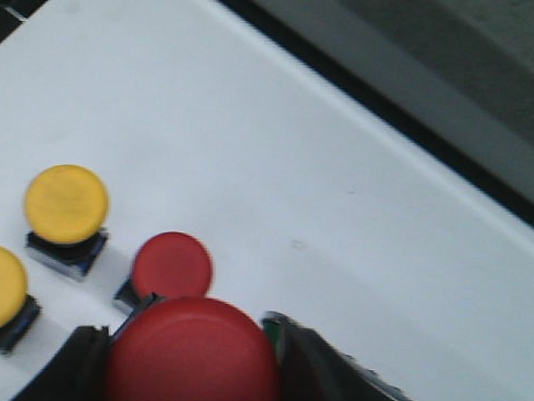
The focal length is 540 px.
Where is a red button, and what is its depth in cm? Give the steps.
Position in the image: (193, 382)
Opposite edges: (107, 393), (279, 393)
Span in the image = 279 − 107 = 172 px
Real span ≈ 3.6 cm
Distance = focal length × real span ÷ span in the image = 540 × 3.6 ÷ 172 = 11.3 cm
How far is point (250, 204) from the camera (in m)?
0.349
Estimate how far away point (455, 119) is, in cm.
35.9
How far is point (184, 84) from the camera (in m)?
0.366
